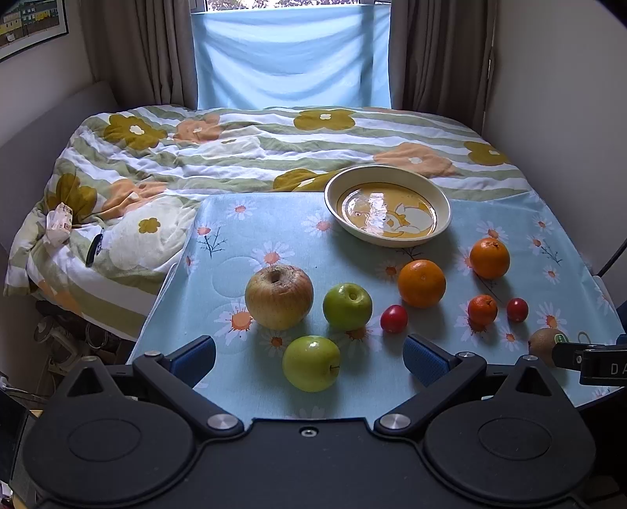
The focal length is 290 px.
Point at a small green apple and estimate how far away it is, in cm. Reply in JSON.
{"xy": [310, 363], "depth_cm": 25.5}
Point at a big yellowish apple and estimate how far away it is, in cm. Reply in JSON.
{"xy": [279, 296], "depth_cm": 28.6}
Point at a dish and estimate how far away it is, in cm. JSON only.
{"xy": [341, 183], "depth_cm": 48.0}
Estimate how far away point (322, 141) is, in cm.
103.3
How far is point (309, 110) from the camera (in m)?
1.226
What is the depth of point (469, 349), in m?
0.297
